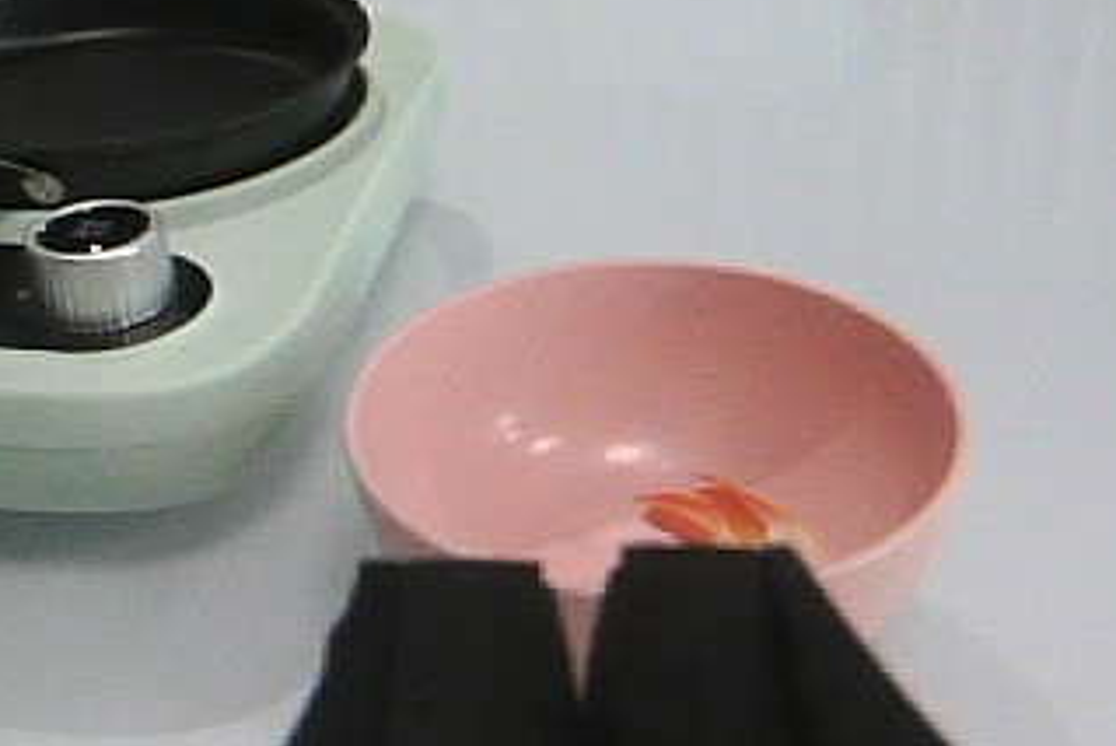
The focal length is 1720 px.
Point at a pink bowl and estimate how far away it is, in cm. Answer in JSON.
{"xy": [544, 401], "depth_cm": 42.0}
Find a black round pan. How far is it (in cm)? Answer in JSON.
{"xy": [141, 75], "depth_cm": 55.8}
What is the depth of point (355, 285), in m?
0.449
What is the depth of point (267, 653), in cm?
38.6
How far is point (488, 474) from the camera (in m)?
0.407
